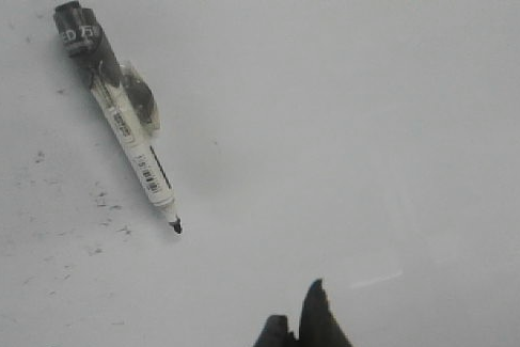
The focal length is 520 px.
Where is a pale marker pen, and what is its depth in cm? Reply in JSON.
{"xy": [123, 95], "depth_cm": 27.9}
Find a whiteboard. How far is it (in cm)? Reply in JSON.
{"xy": [434, 157], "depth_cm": 35.8}
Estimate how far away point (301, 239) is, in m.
0.364
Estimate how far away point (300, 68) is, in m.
0.314
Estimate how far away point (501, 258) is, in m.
0.408
